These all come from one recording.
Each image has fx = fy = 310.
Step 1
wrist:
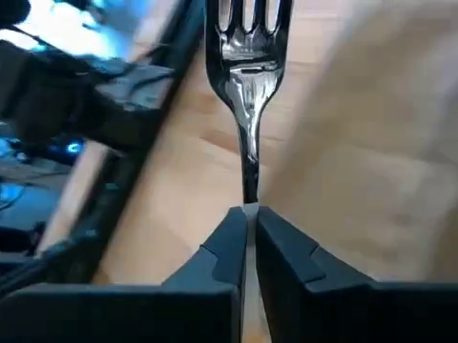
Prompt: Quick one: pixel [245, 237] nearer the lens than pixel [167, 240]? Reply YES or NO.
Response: YES.

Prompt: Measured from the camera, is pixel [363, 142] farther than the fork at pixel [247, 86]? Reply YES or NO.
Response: YES.

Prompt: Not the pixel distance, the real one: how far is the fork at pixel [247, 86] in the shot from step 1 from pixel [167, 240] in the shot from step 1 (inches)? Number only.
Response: 10.2

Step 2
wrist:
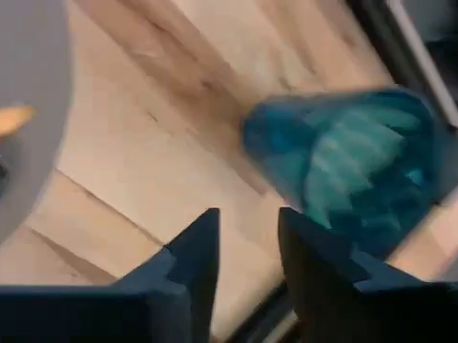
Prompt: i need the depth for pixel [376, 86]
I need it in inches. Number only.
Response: 11.1

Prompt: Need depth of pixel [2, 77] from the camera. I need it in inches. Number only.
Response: 7.5

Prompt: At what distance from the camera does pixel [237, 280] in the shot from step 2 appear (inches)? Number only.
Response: 11.5

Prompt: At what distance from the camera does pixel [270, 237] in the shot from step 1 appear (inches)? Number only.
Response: 3.2

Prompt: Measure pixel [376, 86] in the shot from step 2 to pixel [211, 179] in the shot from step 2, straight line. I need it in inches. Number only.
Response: 6.8

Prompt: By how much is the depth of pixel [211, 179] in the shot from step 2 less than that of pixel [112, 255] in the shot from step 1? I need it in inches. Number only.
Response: 4.9

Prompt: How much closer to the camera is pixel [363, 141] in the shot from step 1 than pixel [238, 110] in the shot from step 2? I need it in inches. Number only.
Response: 2.0

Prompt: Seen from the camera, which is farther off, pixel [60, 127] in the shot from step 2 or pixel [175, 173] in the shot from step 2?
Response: pixel [175, 173] in the shot from step 2

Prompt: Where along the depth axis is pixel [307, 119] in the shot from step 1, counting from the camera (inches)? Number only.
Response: 9.2

